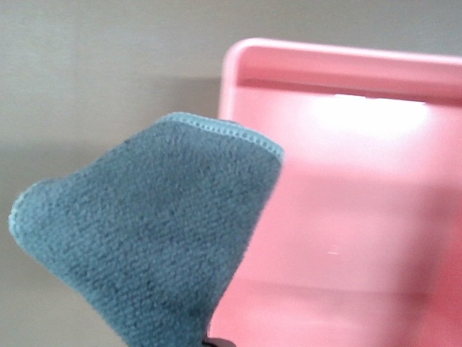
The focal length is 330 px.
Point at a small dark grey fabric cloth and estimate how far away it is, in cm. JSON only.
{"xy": [146, 230], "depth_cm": 11.3}
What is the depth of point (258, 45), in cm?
18.2
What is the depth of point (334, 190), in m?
0.310
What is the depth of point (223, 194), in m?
0.122
